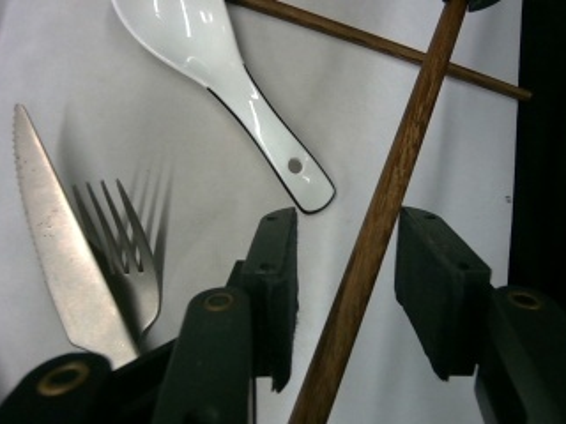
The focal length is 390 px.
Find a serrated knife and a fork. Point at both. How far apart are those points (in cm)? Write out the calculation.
Serrated knife: at (52, 239), depth ≈ 14.6 cm
Fork: at (131, 257), depth ≈ 16.0 cm
Offset across the image ≈ 2.6 cm
Depth offset = 16.0 - 14.6 = 1.4 cm
Total distance = √(offset across the image² + depth offset²) = √(2.6² + 1.4²) = 3.0 cm
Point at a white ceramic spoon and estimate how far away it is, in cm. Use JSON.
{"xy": [223, 80], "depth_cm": 16.5}
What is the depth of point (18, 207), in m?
0.164
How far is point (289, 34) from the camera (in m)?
0.176
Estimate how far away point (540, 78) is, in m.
0.204
